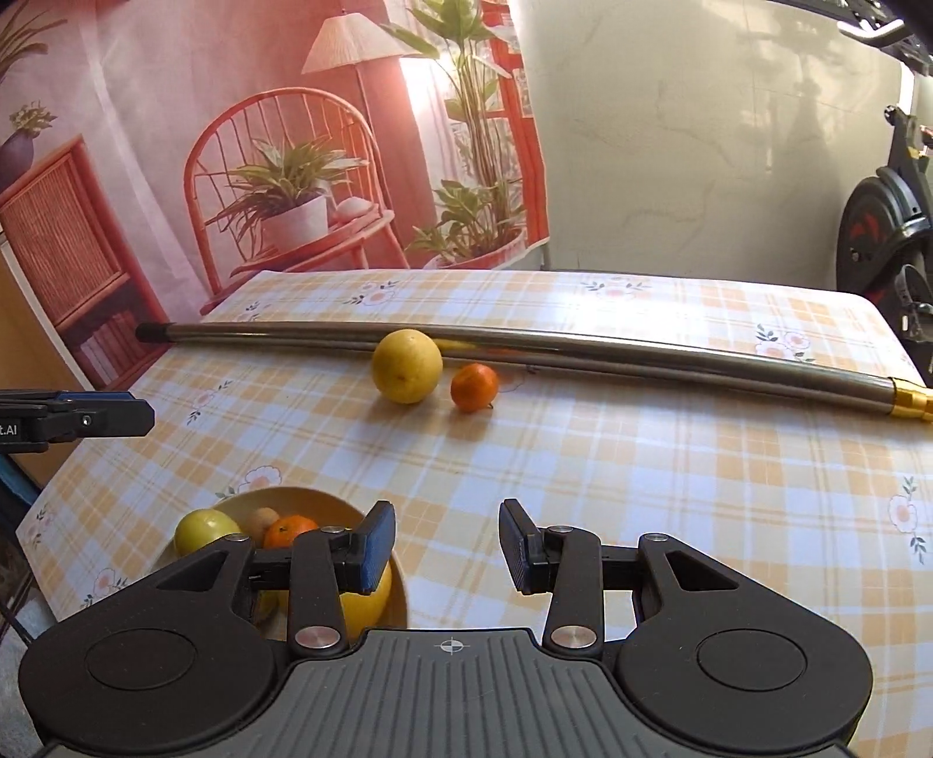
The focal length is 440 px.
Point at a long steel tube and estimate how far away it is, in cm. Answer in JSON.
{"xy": [727, 369], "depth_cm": 26.6}
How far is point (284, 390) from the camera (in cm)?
39.9
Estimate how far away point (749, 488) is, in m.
0.218
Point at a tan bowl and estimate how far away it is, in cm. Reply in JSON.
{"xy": [290, 501], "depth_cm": 26.6}
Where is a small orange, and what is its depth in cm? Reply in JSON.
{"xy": [474, 385], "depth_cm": 30.6}
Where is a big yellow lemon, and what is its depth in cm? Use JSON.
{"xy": [406, 359], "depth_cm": 31.3}
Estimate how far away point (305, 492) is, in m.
0.263
